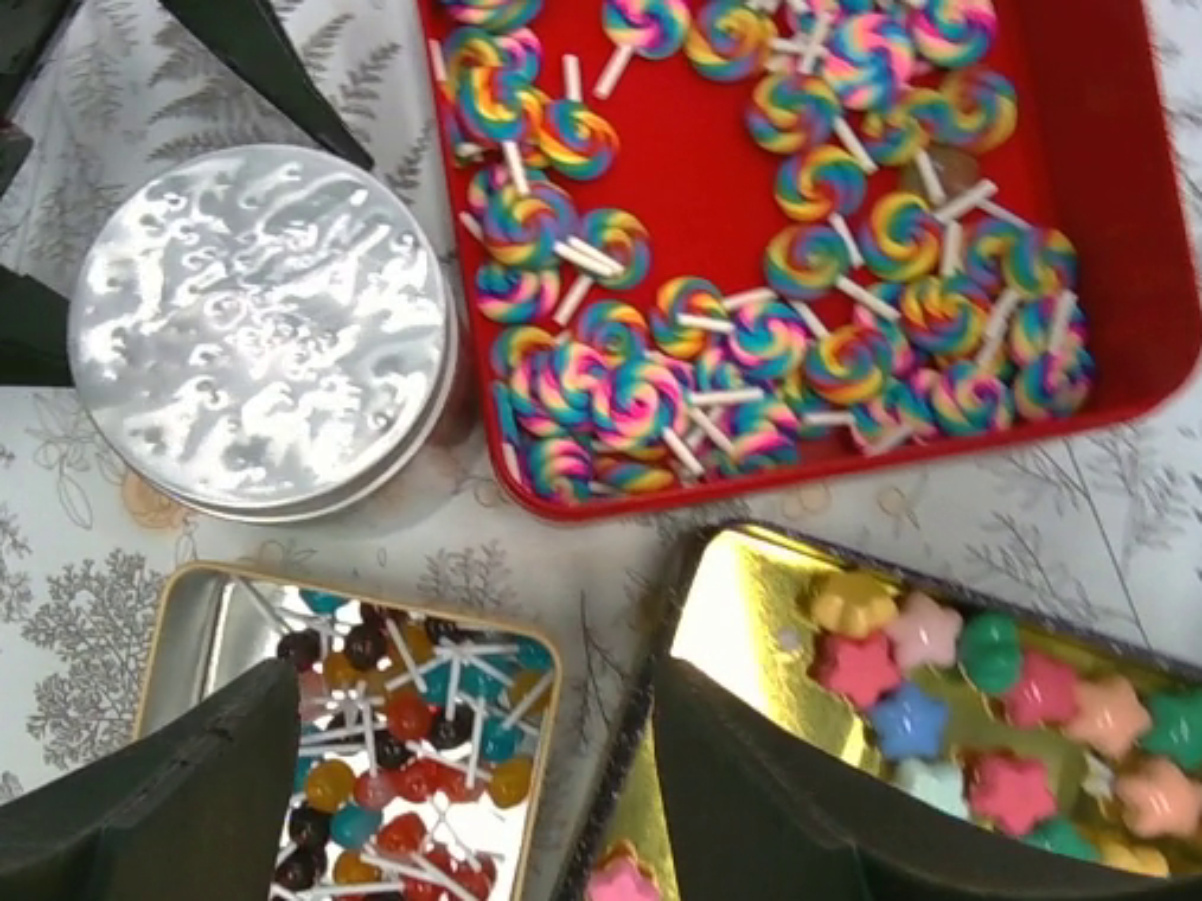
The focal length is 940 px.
how wide the lid located at (264,349) is in cm? Round it.

8 cm

What's the range from the camera to the lid located at (264,349) in cm? Round it.

20 cm

Checking: how far is the red tray from my camera right now in cm? Round it.

26 cm

